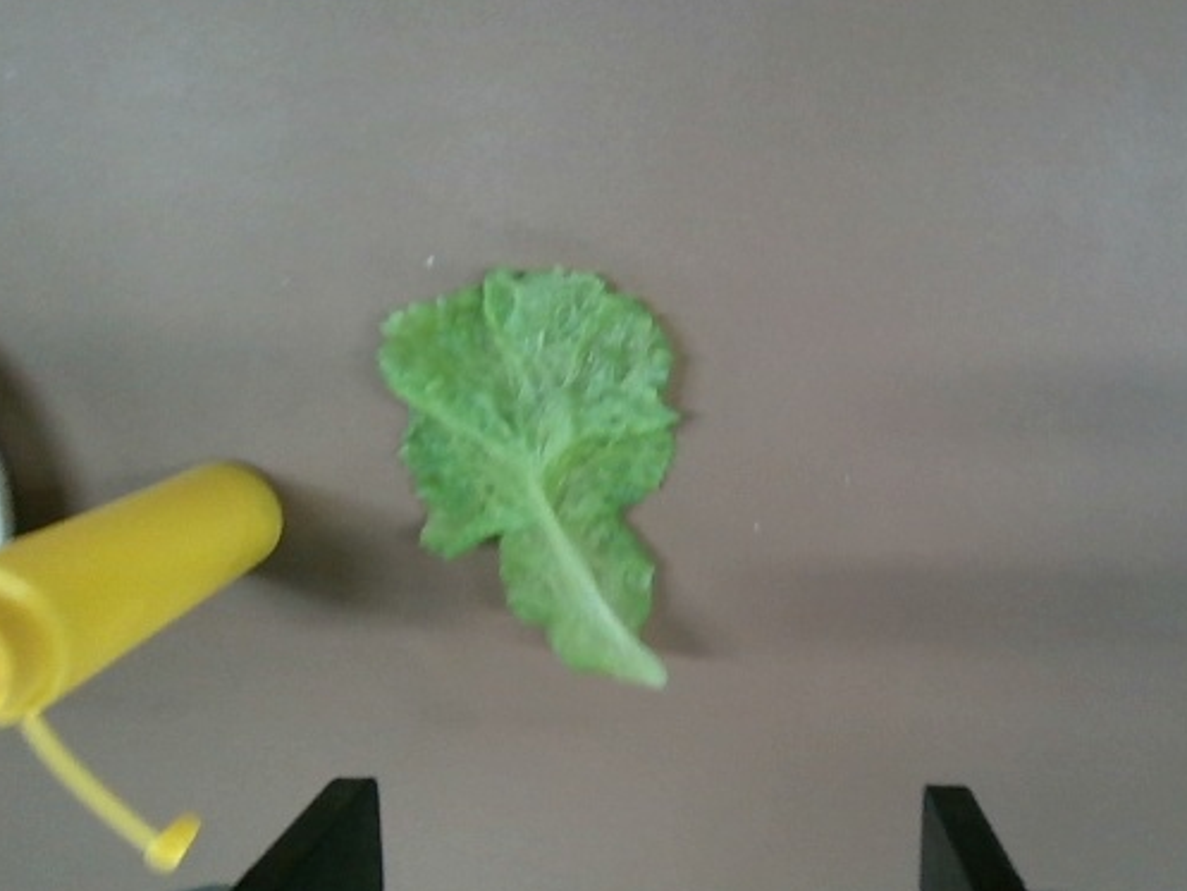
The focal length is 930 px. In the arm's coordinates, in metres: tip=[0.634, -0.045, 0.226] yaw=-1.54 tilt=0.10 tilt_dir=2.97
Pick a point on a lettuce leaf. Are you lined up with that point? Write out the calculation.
Lettuce leaf: pixel (531, 376)
Spot straight below the gripper: (699, 495)
Gap right in the image ≈ -0.063 m
Gap up in the image ≈ 0.053 m
Image right, in the arm's axes = (cos(yaw), sin(yaw)) = (cos(-1.54), sin(-1.54)) = (0.031, -1.000)
Image up, in the arm's axes = (-sin(yaw), cos(yaw)) = (1.000, 0.031)
Move = gap right × image right + gap up × image up = -0.063 × (0.031, -1.000) + 0.053 × (1.000, 0.031) = (0.051, 0.065) m
Goal = tip + move = (0.634, -0.045) + (0.051, 0.065) = (0.685, 0.020) m
Length of the move = √(0.051² + 0.065²) = 0.083 m
Lined up (within 0.02 m)? 0.083 ≥ 0.02, so no
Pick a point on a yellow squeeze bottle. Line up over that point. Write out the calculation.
Yellow squeeze bottle: pixel (58, 603)
Spot straight below the gripper: (699, 495)
Gap right in the image ≈ -0.179 m
Gap up in the image ≈ 0.003 m
Image right, in the arm's axes = (cos(yaw), sin(yaw)) = (cos(-1.54), sin(-1.54)) = (0.031, -1.000)
Image up, in the arm's axes = (-sin(yaw), cos(yaw)) = (1.000, 0.031)
Move = gap right × image right + gap up × image up = -0.179 × (0.031, -1.000) + 0.003 × (1.000, 0.031) = (-0.003, 0.179) m
Goal = tip + move = (0.634, -0.045) + (-0.003, 0.179) = (0.631, 0.134) m
Length of the move = √((-0.003)² + 0.179²) = 0.179 m
Lined up before the move (within 0.02 m)? 0.179 ≥ 0.02, so no
